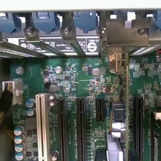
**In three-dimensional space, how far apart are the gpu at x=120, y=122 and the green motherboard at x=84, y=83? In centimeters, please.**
From the gpu at x=120, y=122 to the green motherboard at x=84, y=83 it is 9.1 centimeters.

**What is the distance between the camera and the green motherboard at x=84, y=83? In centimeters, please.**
The camera is separated from the green motherboard at x=84, y=83 by 22.9 centimeters.

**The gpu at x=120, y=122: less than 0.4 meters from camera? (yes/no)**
Yes.

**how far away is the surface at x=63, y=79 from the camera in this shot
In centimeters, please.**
In camera coordinates, the surface at x=63, y=79 has a depth of 23.0 centimeters.

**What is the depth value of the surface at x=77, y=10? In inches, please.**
The range from the camera to the surface at x=77, y=10 is 3.0 inches.

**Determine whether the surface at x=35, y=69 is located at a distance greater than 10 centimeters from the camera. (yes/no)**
Yes.

